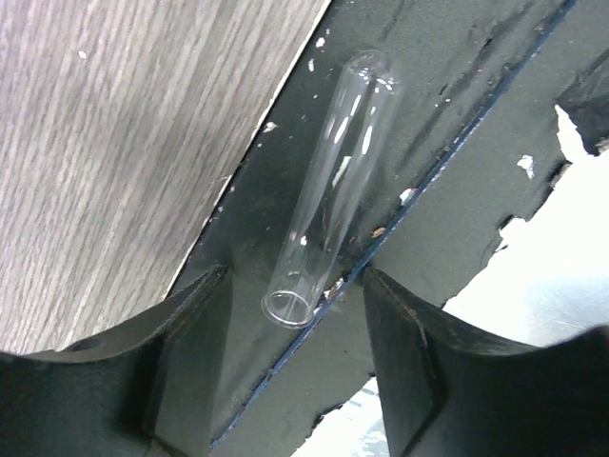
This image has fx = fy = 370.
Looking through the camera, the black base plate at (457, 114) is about 0.13 m away.
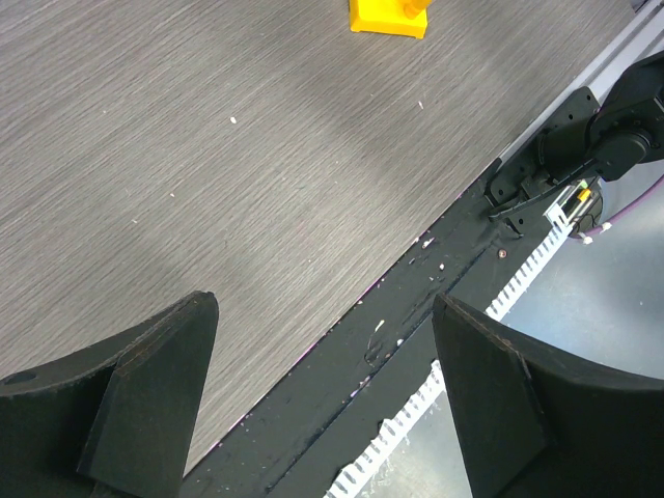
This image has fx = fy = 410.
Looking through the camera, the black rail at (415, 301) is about 0.39 m away.
